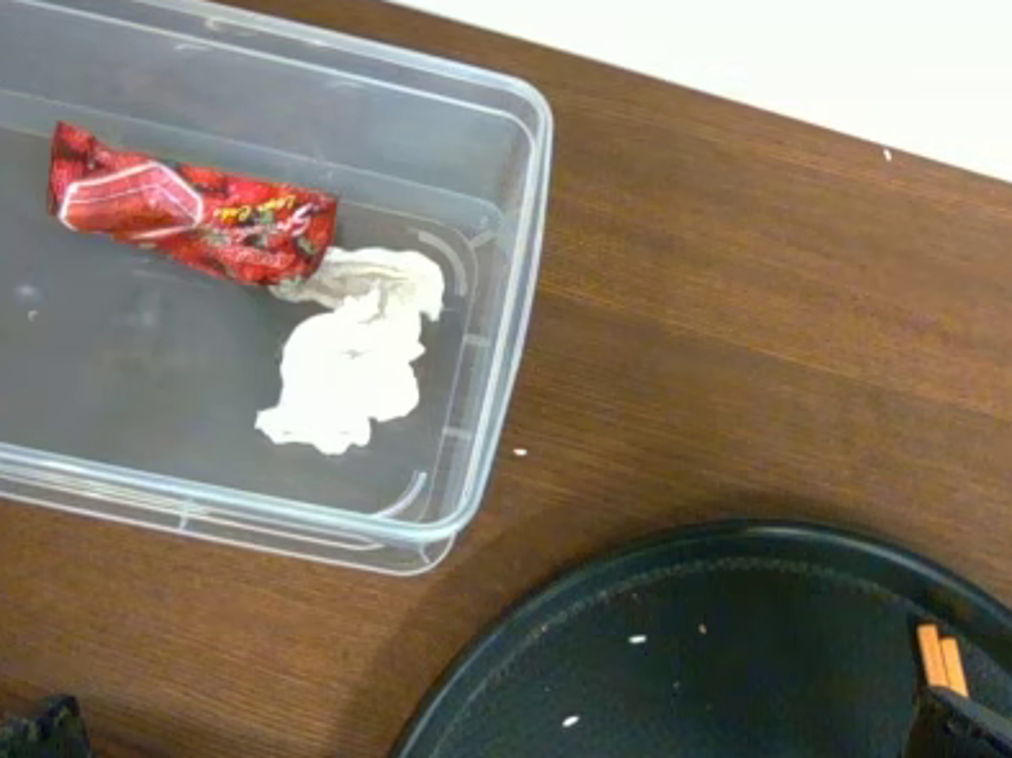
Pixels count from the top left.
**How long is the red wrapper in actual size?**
0.134 m

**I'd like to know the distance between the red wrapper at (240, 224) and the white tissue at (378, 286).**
0.072 m

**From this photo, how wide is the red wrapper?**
0.045 m

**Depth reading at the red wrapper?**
0.381 m

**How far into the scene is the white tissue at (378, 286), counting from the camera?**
0.372 m

